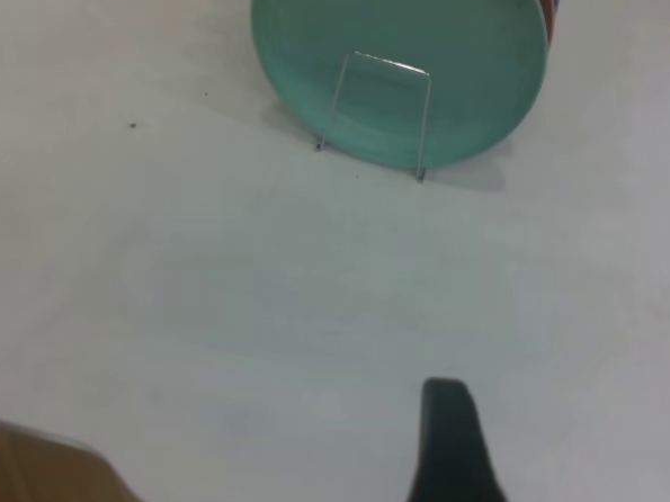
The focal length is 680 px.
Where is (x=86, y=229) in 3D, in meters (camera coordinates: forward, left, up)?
(0.487, 0.177, 0.016)

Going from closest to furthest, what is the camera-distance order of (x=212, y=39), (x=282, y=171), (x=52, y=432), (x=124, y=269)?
(x=52, y=432) → (x=124, y=269) → (x=282, y=171) → (x=212, y=39)

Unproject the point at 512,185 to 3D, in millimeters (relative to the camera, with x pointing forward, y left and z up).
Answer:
(542, -139, 52)

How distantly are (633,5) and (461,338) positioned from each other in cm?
40.5

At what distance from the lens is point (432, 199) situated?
52.8cm

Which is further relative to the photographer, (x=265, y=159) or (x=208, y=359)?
(x=265, y=159)

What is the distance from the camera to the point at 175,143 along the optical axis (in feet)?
1.749

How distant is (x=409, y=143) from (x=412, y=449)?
0.233 meters

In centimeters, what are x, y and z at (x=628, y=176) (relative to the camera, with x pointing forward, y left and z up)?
(55.7, -23.4, 6.0)

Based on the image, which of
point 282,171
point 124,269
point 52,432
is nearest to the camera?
point 52,432

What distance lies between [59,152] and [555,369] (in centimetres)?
39.3

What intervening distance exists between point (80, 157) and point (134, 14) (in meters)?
0.161

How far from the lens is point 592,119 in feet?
1.921

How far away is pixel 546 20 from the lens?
44.4 centimetres

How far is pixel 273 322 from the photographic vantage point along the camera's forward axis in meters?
0.463

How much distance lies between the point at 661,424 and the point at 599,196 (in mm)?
181

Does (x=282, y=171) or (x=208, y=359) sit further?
(x=282, y=171)

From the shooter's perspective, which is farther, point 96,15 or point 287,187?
point 96,15

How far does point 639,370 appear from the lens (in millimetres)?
470

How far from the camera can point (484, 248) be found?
50.9cm

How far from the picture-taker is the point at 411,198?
0.526 metres

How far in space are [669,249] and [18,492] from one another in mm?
474

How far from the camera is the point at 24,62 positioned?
1.843 feet
